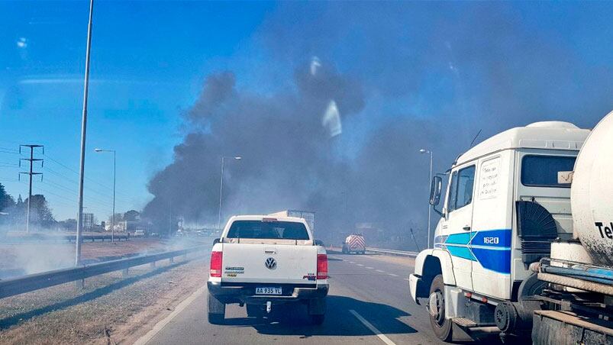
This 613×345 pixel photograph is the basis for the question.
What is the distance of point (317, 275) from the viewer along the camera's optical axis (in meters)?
8.89

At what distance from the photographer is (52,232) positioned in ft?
169

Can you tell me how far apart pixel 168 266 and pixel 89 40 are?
1005 cm

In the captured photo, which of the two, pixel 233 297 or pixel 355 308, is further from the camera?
pixel 355 308

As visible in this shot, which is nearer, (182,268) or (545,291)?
(545,291)

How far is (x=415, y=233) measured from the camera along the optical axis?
6500 centimetres

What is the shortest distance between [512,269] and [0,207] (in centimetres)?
6208

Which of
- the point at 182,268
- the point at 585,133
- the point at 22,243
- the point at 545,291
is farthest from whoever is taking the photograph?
the point at 22,243

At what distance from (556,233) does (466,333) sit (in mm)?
2341

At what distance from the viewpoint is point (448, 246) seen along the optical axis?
843 centimetres

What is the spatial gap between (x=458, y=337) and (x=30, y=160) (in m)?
52.3

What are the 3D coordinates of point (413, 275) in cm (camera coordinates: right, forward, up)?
(182, 971, -174)

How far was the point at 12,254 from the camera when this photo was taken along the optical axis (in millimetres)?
25734

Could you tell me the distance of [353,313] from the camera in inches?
440

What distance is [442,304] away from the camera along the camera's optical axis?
8.30 metres

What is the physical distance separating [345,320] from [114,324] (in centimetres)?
393

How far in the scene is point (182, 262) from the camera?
26.9 metres

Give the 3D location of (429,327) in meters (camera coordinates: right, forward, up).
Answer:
(2.08, 9.66, -2.62)

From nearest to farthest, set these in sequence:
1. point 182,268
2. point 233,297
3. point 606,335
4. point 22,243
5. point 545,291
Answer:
point 606,335 → point 545,291 → point 233,297 → point 182,268 → point 22,243

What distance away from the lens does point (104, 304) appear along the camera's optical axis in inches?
461

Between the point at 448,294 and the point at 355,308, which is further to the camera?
the point at 355,308

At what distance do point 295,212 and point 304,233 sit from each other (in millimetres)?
22907

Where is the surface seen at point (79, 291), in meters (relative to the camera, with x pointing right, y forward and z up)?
(-5.38, 13.52, -2.81)
